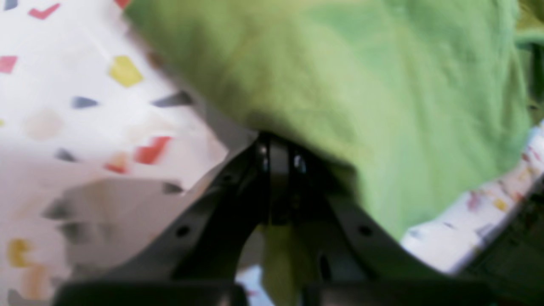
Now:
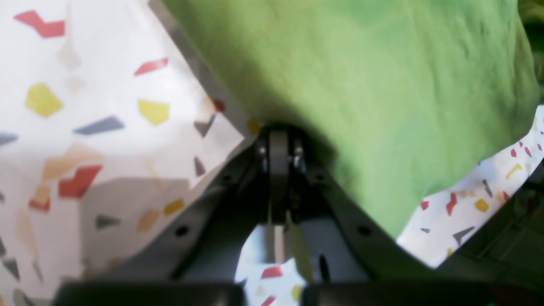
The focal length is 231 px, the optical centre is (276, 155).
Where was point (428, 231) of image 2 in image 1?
[452, 225]
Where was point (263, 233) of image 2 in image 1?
hidden
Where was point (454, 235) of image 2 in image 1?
[475, 232]
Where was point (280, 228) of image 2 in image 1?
hidden
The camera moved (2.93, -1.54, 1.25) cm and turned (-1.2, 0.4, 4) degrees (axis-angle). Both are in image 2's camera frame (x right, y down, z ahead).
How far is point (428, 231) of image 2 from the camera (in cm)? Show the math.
In image 1: (452, 225)
Lens distortion: small
With the camera's turn undone = (452, 225) rotated by (1.2, -0.4, -4) degrees = (453, 207)
Disparity in x = 453 - 428 = 25 px
Pixels from centre = 453 - 276 = 177 px
Depth = (focal length * move right - pixels from centre * move ahead) / disparity = (231 * 2.93 - 177 * 1.25) / 25 = (676.83 - 221.25) / 25 = 455.58 / 25 = 18.2 cm
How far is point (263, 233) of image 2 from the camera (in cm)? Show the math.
In image 1: hidden, so can't triangulate
Depth by eye: about 12.4 cm
